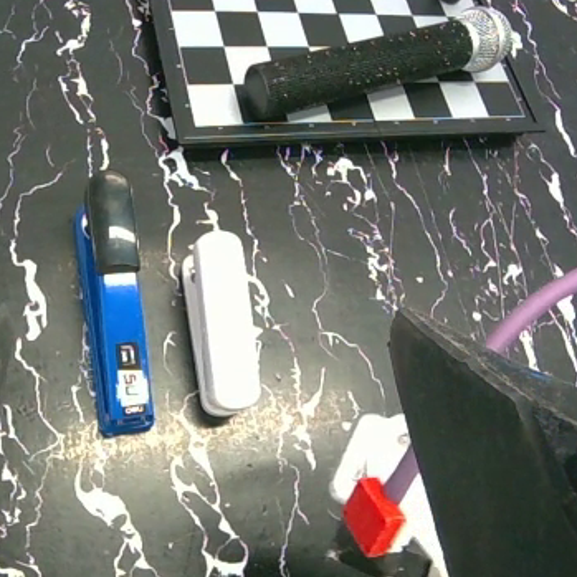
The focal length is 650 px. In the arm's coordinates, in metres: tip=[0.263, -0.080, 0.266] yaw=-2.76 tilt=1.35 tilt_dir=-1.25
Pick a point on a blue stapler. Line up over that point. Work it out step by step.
Blue stapler: pixel (106, 227)
Where the gripper would land: (99, 473)
Gap right in the image: about -0.011 m
Gap up in the image: about 0.129 m
Image right, in the arm's axes = (cos(yaw), sin(yaw)) = (cos(-2.76), sin(-2.76)) = (-0.928, -0.372)
Image up, in the arm's axes = (-sin(yaw), cos(yaw)) = (0.372, -0.928)
Move = gap right * image right + gap up * image up = -0.011 * (-0.928, -0.372) + 0.129 * (0.372, -0.928) = (0.058, -0.116) m
Goal = tip + move = (0.263, -0.080) + (0.058, -0.116) = (0.321, -0.196) m
Distance to move = sqrt(0.058^2 + (-0.116)^2) = 0.130 m
Lined up to begin with (within 0.02 m)? 0.130 >= 0.02, so no
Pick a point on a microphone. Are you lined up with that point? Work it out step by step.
Microphone: pixel (473, 42)
Where the gripper would land: (99, 473)
Gap right in the image: about 0.258 m
Gap up in the image: about 0.317 m
Image right, in the arm's axes = (cos(yaw), sin(yaw)) = (cos(-2.76), sin(-2.76)) = (-0.928, -0.372)
Image up, in the arm's axes = (-sin(yaw), cos(yaw)) = (0.372, -0.928)
Move = gap right * image right + gap up * image up = 0.258 * (-0.928, -0.372) + 0.317 * (0.372, -0.928) = (-0.122, -0.390) m
Goal = tip + move = (0.263, -0.080) + (-0.122, -0.390) = (0.141, -0.470) m
Distance to move = sqrt((-0.122)^2 + (-0.390)^2) = 0.409 m
Lined up (within 0.02 m)? 0.409 >= 0.02, so no
